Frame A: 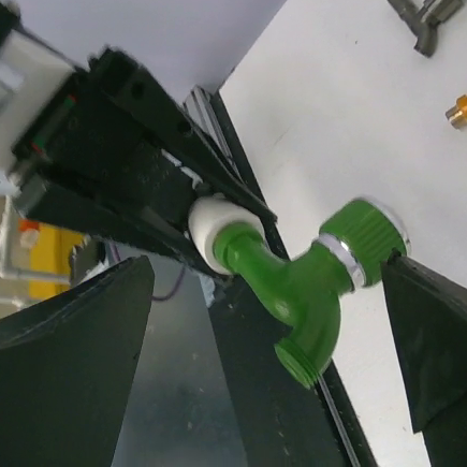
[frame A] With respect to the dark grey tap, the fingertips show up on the left side of the frame.
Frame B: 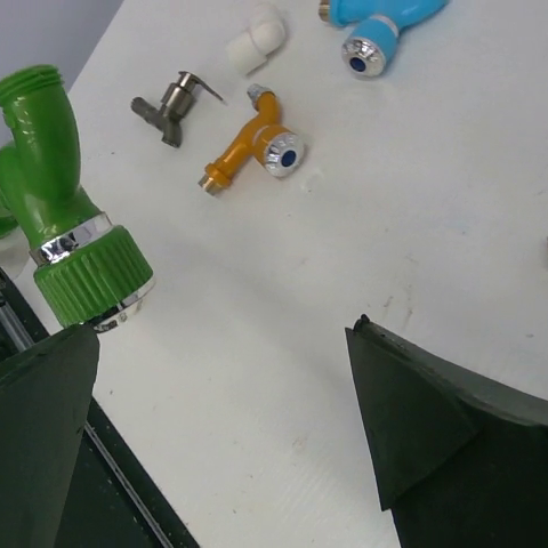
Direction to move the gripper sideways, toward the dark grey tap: left.
